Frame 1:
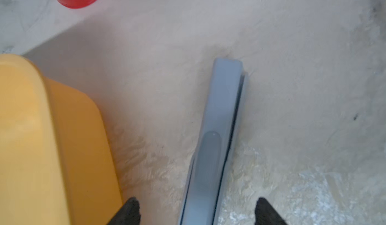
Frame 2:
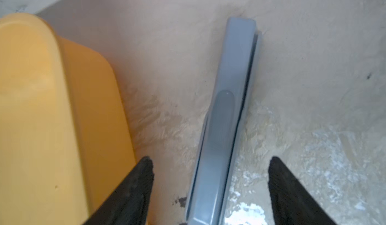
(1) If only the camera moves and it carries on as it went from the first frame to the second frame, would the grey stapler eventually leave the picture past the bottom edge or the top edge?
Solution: the top edge
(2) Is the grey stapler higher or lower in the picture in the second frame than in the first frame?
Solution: higher
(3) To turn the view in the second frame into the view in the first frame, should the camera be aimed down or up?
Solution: up
